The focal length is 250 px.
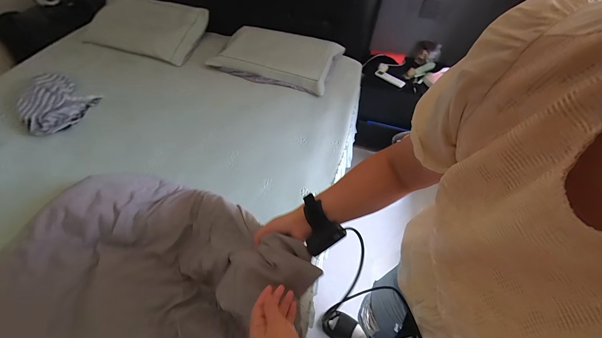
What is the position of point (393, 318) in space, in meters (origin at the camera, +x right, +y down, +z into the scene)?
(0.233, 0.376, 0.636)

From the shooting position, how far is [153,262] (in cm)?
71.2

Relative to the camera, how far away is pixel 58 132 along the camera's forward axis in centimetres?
99.3

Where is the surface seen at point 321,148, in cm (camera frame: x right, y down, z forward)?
(8.9, -9.2, 111.3)

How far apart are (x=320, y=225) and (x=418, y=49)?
4.889 feet

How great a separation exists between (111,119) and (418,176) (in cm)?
119.2

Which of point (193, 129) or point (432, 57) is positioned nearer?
point (193, 129)

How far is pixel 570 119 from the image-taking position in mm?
158

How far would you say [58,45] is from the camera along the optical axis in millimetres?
1242

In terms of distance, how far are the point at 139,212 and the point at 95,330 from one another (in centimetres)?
30.5

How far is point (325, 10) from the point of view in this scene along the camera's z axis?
1317mm

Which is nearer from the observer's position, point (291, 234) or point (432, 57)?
point (291, 234)

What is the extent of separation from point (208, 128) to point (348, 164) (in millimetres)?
725

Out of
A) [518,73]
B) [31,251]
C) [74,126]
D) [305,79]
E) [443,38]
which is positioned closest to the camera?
[518,73]

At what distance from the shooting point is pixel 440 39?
1.495m

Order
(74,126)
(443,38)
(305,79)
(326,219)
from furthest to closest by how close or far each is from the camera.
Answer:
(443,38) > (305,79) > (74,126) > (326,219)

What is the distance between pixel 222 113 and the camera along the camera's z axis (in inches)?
47.46

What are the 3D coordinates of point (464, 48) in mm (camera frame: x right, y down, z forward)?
(991, -735, 1534)

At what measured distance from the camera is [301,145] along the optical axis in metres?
1.105

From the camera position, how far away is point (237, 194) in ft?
3.230

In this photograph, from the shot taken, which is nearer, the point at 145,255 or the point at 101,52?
the point at 145,255

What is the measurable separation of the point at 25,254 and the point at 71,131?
1.795 feet

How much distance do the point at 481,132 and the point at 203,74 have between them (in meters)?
1.363
